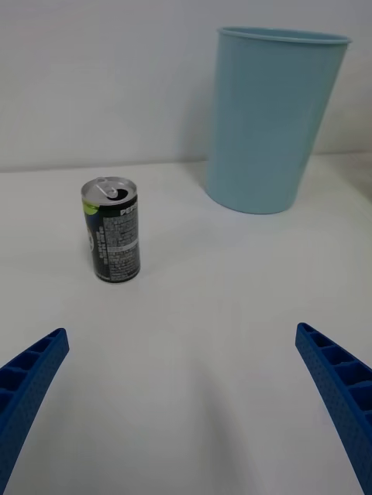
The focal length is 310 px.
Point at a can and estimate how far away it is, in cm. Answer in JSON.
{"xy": [273, 116], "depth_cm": 37.4}
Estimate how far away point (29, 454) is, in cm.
20.0
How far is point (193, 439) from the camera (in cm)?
21.2
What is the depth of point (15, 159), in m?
0.516
